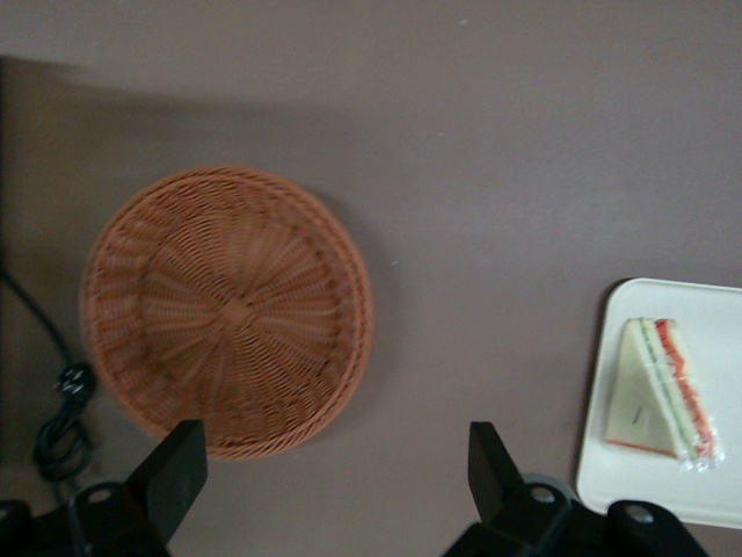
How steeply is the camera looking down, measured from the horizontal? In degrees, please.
84 deg
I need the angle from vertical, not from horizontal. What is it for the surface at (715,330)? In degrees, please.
89 deg
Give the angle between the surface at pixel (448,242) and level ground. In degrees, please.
0 deg
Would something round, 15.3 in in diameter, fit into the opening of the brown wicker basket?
no
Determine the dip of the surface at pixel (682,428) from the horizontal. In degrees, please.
40 deg
